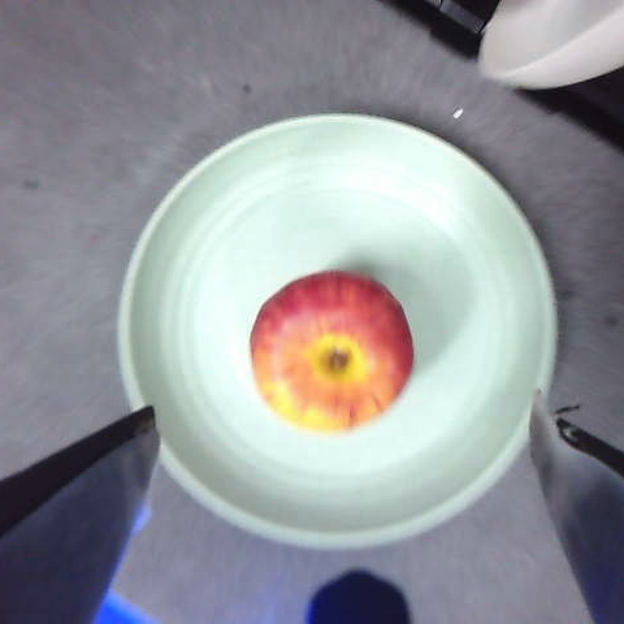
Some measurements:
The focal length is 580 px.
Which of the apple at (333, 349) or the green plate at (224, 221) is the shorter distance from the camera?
the apple
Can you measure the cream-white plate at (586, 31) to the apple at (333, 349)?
approximately 13.5 cm
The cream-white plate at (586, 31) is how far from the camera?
approximately 16.9 cm
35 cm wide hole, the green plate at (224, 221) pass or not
yes
